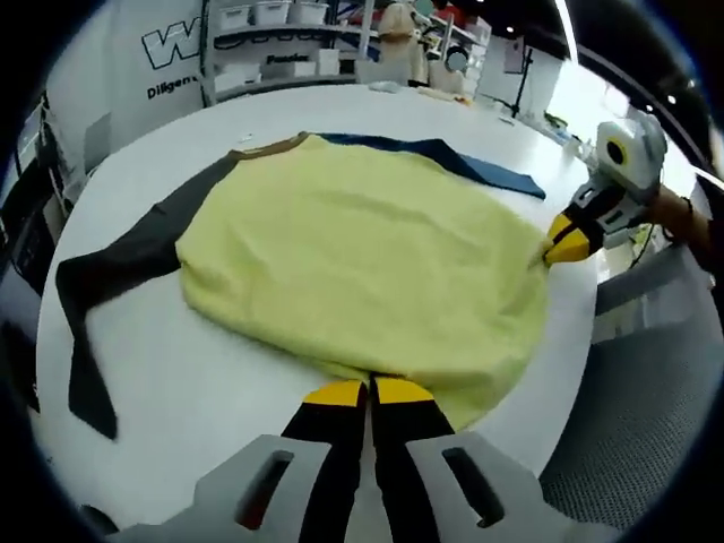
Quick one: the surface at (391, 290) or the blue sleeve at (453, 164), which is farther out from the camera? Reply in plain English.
Comparing how far the blue sleeve at (453, 164) and the surface at (391, 290) are from the camera, the farther is the blue sleeve at (453, 164).

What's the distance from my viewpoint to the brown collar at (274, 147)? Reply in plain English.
From where the picture was taken, the brown collar at (274, 147) is about 0.302 meters away.

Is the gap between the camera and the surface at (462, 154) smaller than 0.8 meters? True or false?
true

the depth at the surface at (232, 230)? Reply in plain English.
The range from the camera to the surface at (232, 230) is 0.193 meters.

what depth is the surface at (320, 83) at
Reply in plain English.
The depth of the surface at (320, 83) is 2.050 meters.

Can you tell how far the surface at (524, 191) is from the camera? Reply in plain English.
Seen from the camera, the surface at (524, 191) lies at a depth of 0.337 meters.

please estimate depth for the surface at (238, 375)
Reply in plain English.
The surface at (238, 375) is at a depth of 0.122 meters.

